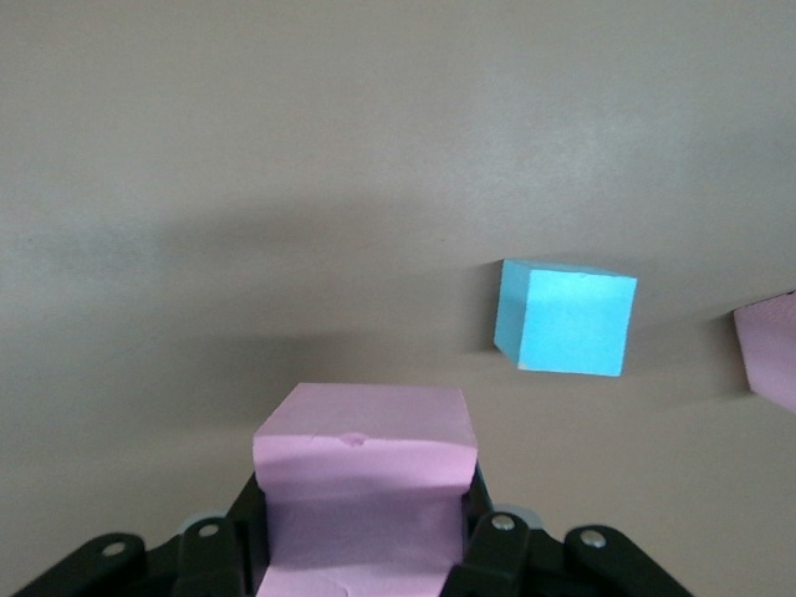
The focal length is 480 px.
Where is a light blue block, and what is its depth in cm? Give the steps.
Pixel: (566, 317)
Edges: (496, 311), (628, 328)
Size in pixels = sqrt((628 - 496)^2 + (328 - 311)^2) = 133 px
Actual size ≈ 8.2 cm
Depth = focal length * actual size / size in pixels = 480 * 8.2 / 133 = 29.6 cm
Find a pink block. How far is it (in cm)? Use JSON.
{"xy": [363, 486], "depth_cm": 12.5}
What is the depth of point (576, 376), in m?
0.340
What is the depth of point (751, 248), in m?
0.326
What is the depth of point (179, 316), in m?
0.327
